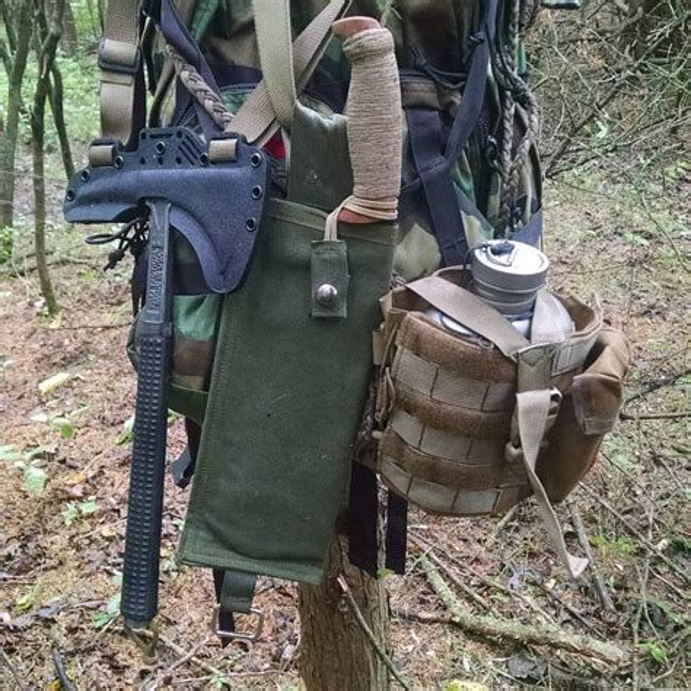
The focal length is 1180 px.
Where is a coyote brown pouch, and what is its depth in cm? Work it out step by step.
Location: (493, 400)
Edges: (382, 376), (610, 429)
Apparent span = √((610 − 382)² + (429 − 376)²) = 234 px
True span ≈ 15.6 cm
Depth = focal length × true span ÷ apparent span = 1180 × 15.6 ÷ 234 = 78.7 cm
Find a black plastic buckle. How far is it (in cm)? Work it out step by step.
Location: (114, 63)
Edges: (98, 51), (140, 67)
Apparent span = √((140 − 98)² + (67 − 51)²) = 45 px
True span ≈ 3.4 cm
Depth = focal length × true span ÷ apparent span = 1180 × 3.4 ÷ 45 = 89.2 cm
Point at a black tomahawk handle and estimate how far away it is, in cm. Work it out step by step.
Location: (150, 430)
Edges: (139, 626), (162, 200)
Apparent span = √((162 − 139)² + (626 − 200)²) = 427 px
True span ≈ 30.3 cm
Depth = focal length × true span ÷ apparent span = 1180 × 30.3 ÷ 427 = 83.7 cm
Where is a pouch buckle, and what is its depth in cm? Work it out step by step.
Location: (238, 633)
Edges: (212, 626), (263, 627)
Apparent span = √((263 − 212)² + (627 − 626)²) = 51 px
True span ≈ 3.9 cm
Depth = focal length × true span ÷ apparent span = 1180 × 3.9 ÷ 51 = 90.2 cm
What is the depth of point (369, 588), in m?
1.177
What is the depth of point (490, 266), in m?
0.786
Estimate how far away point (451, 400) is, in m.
0.785
